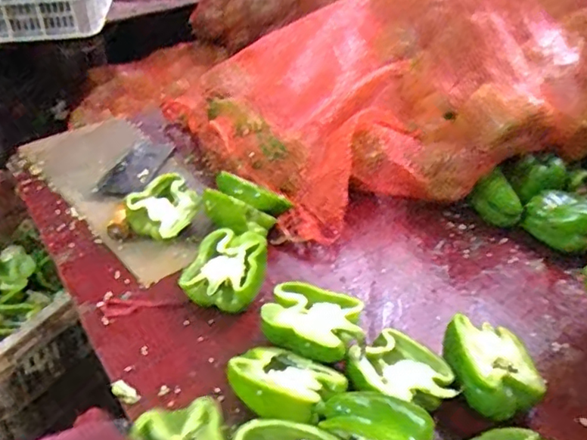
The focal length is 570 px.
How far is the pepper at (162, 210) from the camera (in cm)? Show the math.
Edges: (131, 230), (194, 190)
Real size ≈ 10.1 cm
Apparent size = √((194 − 131)² + (230 − 190)²) = 75 px
Distance from the camera = focal length × real size ÷ apparent size = 570 × 10.1 ÷ 75 = 76.8 cm
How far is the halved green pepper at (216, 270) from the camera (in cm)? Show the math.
Edges: (180, 275), (265, 274)
Real size ≈ 9.9 cm
Apparent size = √((265 − 180)² + (275 − 274)²) = 85 px
Distance from the camera = focal length × real size ÷ apparent size = 570 × 9.9 ÷ 85 = 66.4 cm
